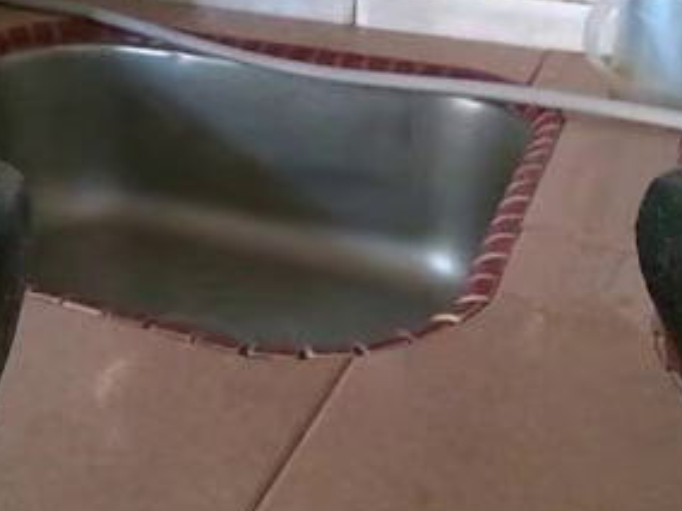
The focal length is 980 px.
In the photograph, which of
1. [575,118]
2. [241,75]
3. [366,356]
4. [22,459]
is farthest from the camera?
[241,75]

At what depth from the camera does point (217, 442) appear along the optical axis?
0.317 meters

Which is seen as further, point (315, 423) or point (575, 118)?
point (575, 118)

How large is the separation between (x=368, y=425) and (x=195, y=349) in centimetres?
7.2

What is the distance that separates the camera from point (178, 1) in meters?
0.766

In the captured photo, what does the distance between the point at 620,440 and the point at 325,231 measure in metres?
0.406

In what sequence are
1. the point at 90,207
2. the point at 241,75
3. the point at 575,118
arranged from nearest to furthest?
the point at 575,118, the point at 241,75, the point at 90,207

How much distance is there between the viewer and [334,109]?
2.181 feet

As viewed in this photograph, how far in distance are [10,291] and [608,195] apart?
423mm

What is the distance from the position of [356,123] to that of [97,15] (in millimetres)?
219

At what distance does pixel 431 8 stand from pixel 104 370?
44.3 cm

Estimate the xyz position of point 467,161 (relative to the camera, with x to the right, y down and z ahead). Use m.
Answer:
(0.079, -0.061, 0.628)

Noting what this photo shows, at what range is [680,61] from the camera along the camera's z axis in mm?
551

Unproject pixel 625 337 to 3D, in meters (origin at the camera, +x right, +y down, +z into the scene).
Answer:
(0.105, 0.029, 0.378)

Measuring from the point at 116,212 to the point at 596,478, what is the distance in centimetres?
51.7

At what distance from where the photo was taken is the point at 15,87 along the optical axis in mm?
686

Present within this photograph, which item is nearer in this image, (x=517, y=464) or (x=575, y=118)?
(x=517, y=464)

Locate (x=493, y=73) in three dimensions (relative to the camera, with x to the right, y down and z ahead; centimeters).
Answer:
(9.9, -12.0, 63.7)

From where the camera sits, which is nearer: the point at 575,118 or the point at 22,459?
the point at 22,459

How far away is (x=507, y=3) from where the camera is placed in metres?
0.679

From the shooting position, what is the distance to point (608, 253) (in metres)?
0.434

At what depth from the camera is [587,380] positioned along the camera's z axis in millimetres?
353

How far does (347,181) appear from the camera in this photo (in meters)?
0.689
